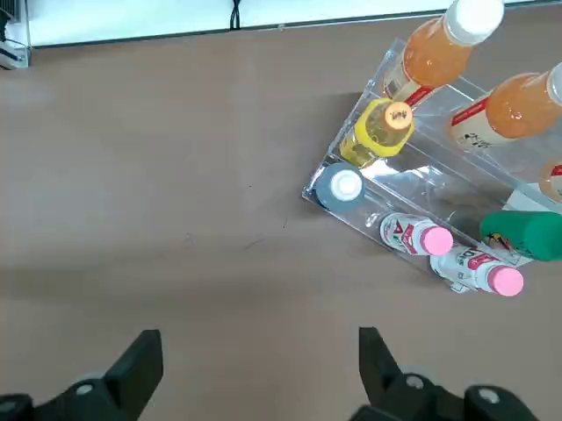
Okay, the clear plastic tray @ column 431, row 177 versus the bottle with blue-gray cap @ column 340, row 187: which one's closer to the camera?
The bottle with blue-gray cap.
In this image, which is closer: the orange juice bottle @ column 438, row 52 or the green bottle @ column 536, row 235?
The orange juice bottle.
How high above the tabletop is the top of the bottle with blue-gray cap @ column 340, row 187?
~8.7 inches.
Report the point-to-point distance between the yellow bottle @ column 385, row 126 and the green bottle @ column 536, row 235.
~10.2 inches.
